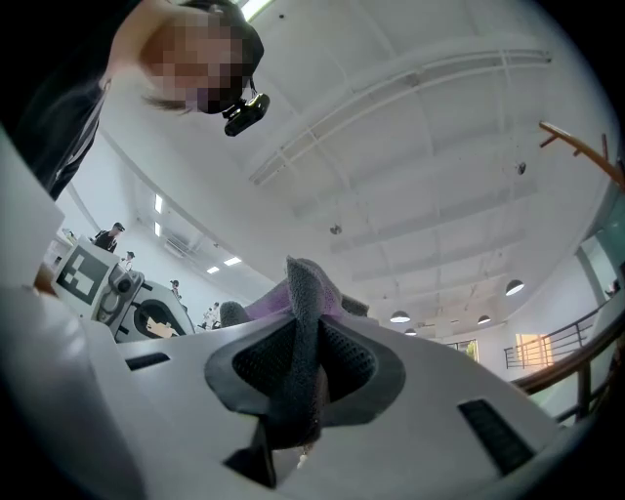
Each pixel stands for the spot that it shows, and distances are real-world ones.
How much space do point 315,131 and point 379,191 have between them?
147.6 centimetres

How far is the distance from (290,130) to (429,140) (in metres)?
2.044

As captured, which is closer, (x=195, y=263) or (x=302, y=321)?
(x=302, y=321)

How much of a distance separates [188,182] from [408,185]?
11.556 ft

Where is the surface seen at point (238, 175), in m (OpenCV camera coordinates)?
(-1.242, -1.238, 2.323)

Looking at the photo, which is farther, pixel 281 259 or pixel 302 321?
pixel 281 259

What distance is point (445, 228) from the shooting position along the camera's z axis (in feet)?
8.391

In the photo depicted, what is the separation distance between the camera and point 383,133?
1.694 meters

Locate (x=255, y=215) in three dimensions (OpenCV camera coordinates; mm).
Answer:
(-948, -530, 2487)

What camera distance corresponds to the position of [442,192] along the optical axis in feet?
6.859

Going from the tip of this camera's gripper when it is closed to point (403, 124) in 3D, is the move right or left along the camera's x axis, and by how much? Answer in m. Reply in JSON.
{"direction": "right", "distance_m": 1.329}

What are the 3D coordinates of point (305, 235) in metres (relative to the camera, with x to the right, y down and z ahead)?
(-0.094, -0.220, 3.360)

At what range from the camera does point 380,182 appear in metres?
2.268

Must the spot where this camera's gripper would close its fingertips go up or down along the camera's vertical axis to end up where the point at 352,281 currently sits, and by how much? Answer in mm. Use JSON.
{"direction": "down", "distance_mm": 1144}

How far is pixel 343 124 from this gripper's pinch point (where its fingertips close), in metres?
2.200

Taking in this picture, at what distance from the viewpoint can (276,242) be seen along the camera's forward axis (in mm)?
2750

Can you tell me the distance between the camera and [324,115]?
1509mm

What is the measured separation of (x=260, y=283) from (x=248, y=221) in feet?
11.996

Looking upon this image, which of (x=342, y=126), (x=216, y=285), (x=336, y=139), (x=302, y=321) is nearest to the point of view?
(x=302, y=321)

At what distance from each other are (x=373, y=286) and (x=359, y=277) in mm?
665

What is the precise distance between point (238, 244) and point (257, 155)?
4.823 ft

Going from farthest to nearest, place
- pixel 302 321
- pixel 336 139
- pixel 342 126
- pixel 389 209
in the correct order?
pixel 389 209 → pixel 336 139 → pixel 342 126 → pixel 302 321

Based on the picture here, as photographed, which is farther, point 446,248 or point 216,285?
point 216,285

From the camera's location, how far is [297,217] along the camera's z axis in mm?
3227

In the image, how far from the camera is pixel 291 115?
1623 millimetres

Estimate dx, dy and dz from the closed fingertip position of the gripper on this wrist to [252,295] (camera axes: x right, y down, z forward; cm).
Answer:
(-232.1, 199.9, 556.2)

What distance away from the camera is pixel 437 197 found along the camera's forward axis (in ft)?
7.253
